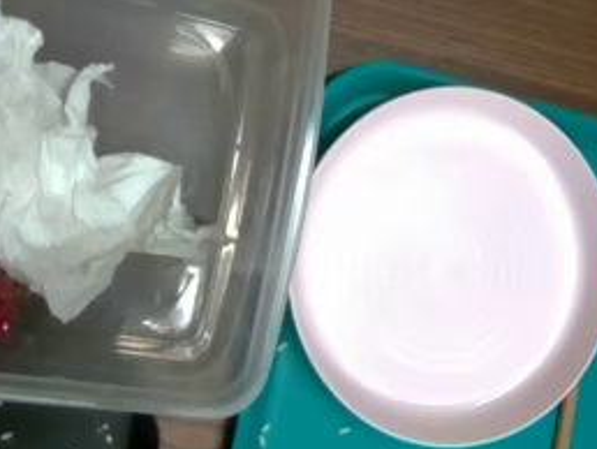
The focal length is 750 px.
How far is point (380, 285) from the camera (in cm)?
39.6
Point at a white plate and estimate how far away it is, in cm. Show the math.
Position in the image: (454, 278)
Edges: (421, 443), (492, 94)
Size in the image = sqrt((492 - 421)^2 + (443 - 94)^2) = 356 px
Actual size ≈ 18.6 cm
Depth = focal length * actual size / size in the image = 750 * 18.6 / 356 = 39.2 cm
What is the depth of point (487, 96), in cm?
39.1
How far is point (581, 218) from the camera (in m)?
0.42
